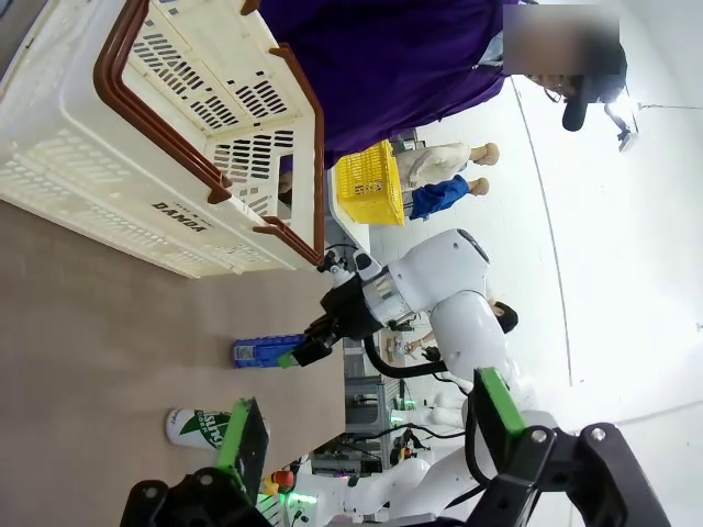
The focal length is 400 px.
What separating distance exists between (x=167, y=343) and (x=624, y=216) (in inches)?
145.27

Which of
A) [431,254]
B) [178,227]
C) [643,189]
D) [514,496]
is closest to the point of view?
[514,496]

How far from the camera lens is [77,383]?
11.18 inches

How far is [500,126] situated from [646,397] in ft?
9.313

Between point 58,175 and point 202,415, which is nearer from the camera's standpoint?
point 58,175

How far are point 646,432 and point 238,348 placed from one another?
3834 millimetres

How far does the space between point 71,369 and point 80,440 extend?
6.4 cm

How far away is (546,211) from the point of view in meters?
3.146

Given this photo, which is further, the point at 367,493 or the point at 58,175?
the point at 367,493

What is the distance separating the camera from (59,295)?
28.4cm

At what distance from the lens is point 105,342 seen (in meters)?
0.329

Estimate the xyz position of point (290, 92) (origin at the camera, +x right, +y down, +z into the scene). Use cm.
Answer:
(-7.3, -23.9, 49.3)

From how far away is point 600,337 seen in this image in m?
2.898

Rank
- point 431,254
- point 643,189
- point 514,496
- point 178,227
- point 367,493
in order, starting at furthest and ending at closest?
point 643,189 → point 367,493 → point 431,254 → point 178,227 → point 514,496

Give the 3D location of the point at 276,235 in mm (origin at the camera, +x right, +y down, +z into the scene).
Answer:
(-61, -32, 350)

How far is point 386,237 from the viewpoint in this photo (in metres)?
3.618

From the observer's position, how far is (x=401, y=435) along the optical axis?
6.740ft

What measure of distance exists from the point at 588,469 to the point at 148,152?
0.247m

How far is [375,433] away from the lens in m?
1.845

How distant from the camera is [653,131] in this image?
2814 mm

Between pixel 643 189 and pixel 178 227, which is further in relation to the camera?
pixel 643 189

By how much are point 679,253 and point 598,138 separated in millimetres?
1300

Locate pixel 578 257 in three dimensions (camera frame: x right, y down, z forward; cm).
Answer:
(200.6, -12.3, 302.5)
